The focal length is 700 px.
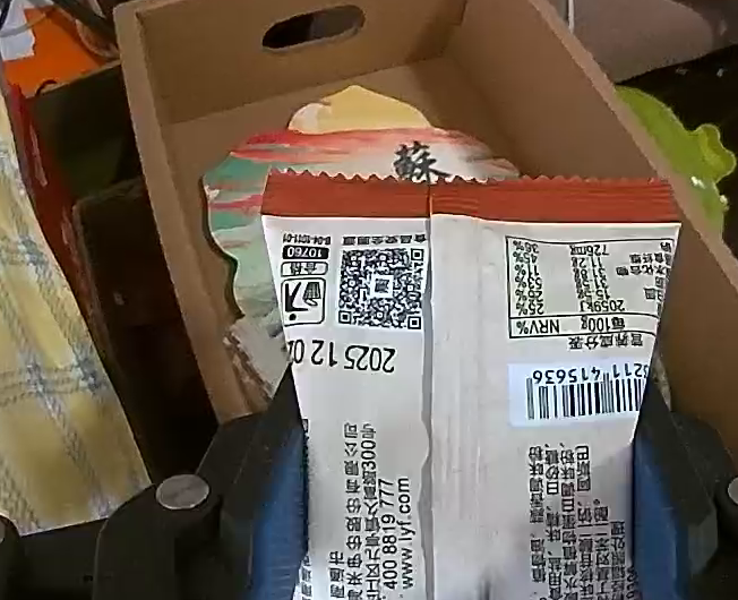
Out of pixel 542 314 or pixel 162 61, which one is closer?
pixel 542 314

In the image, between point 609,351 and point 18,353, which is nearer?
point 609,351

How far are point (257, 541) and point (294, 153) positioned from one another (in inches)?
14.92

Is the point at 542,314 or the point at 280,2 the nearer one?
the point at 542,314

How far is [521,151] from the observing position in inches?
17.58

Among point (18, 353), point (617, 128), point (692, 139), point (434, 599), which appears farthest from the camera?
point (692, 139)

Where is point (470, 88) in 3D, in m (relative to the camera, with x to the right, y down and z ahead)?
(0.071, -0.149, 0.473)

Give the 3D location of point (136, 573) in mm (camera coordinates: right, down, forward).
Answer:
(-26, 30, 70)

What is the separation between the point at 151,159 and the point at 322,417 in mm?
241

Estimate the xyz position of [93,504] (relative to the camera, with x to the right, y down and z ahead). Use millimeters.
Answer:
(-79, 60, 182)

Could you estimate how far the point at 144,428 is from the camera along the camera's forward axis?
381mm

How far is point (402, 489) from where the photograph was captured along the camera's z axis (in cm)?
9.7

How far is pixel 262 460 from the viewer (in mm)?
90

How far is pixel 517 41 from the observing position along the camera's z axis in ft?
1.306

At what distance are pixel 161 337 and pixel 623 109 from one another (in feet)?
1.023

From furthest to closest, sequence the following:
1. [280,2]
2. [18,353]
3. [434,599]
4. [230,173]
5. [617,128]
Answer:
1. [230,173]
2. [280,2]
3. [617,128]
4. [18,353]
5. [434,599]

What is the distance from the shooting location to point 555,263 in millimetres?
100

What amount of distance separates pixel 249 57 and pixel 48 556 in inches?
15.29

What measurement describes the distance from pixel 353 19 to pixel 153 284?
219 millimetres

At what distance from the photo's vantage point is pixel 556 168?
41.5 centimetres

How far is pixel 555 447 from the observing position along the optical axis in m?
0.096

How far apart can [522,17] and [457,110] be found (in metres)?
0.097

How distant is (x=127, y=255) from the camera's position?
0.446 metres
